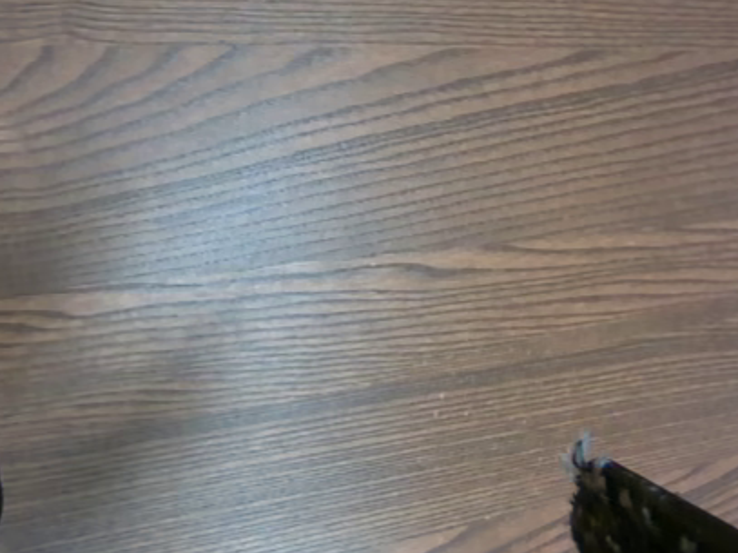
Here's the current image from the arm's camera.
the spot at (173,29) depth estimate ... 0.295m
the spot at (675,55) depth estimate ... 0.429m
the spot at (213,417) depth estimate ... 0.299m
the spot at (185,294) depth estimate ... 0.295m
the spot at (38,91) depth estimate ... 0.268m
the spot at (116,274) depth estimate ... 0.282m
